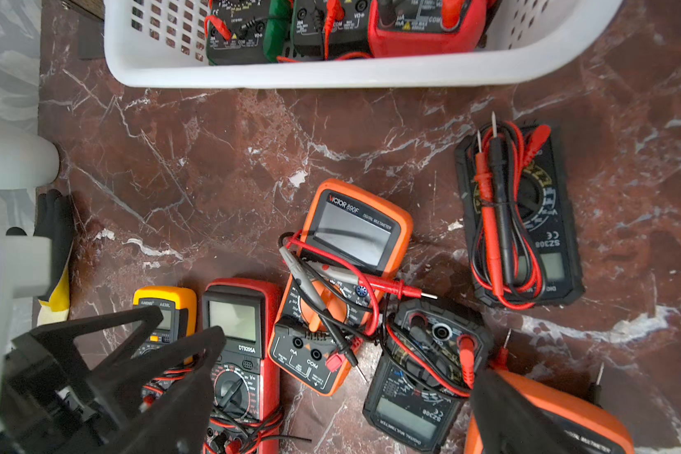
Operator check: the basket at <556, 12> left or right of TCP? right
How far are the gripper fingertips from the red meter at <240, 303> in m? 0.211m
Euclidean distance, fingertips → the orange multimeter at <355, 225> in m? 0.129m
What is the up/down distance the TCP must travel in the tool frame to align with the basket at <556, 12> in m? up: 0.114m
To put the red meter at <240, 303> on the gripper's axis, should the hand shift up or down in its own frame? down
